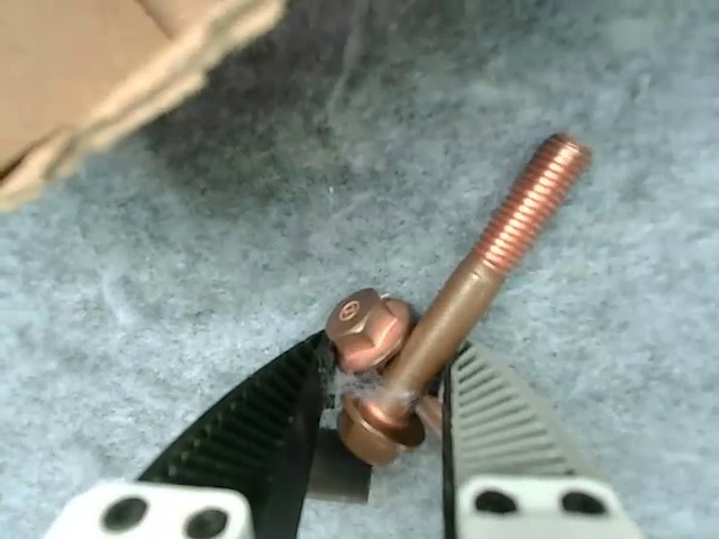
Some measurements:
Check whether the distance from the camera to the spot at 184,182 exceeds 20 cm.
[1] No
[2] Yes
1
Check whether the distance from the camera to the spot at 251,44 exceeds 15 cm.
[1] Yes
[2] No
2
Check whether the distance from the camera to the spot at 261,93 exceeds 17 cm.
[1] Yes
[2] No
2
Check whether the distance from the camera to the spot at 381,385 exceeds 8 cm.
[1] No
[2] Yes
2
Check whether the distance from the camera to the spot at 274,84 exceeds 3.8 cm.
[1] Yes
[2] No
1
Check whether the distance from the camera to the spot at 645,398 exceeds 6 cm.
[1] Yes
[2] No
1
